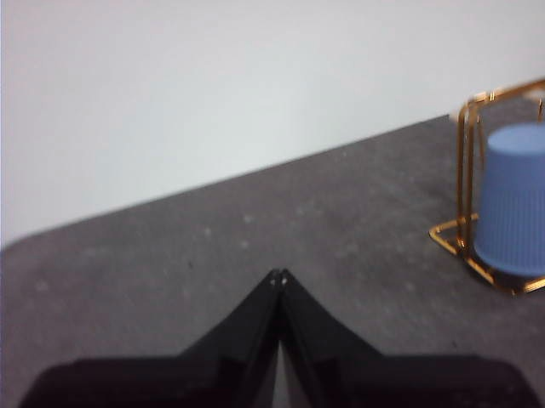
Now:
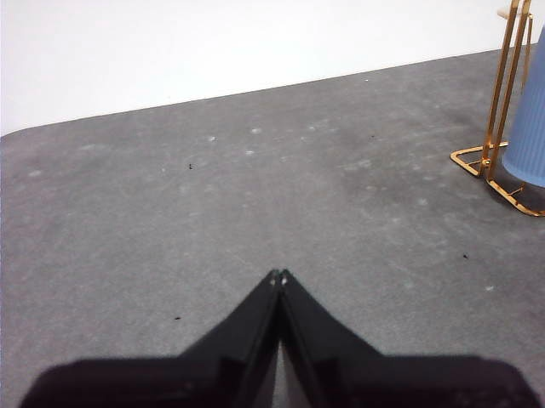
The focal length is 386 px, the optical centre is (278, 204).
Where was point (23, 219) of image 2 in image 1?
[36, 341]
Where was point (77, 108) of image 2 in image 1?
[76, 211]
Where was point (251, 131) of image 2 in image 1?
[244, 220]
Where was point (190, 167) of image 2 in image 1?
[190, 266]
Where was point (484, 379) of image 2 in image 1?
on the gripper
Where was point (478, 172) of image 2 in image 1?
[456, 251]
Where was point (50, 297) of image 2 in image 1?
out of view
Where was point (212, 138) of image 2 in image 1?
[208, 231]
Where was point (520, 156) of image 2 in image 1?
[489, 243]
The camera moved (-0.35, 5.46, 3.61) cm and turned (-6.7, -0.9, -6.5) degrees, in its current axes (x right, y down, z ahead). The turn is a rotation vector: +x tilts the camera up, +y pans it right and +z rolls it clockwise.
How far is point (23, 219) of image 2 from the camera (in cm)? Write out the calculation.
Same point in image 1: (36, 341)
Lens distortion: small
Without the rotation = (36, 341) rotated by (6.7, 0.9, 6.5) degrees = (40, 265)
Parallax in y = 265 - 219 = 46 px
Pixels from centre = 265 - 204 = 61 px
Depth = (focal length · move down - pixels from centre · move ahead) / parallax = (386 · 5.46 - 61 · 3.61) / 46 = (2107.56 - 220.21) / 46 = 1887.35 / 46 = 41.0 cm
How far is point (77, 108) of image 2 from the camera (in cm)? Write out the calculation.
Same point in image 1: (76, 211)
Lens distortion: small
Without the rotation = (76, 211) rotated by (6.7, 0.9, 6.5) degrees = (85, 143)
Parallax in y = 143 - 108 = 35 px
Pixels from centre = 143 - 204 = -61 px
Depth = (focal length · move down - pixels from centre · move ahead) / parallax = (386 · 5.46 - (-61) · 3.61) / 35 = (2107.56 - (-220.21)) / 35 = 2327.77 / 35 = 66.5 cm
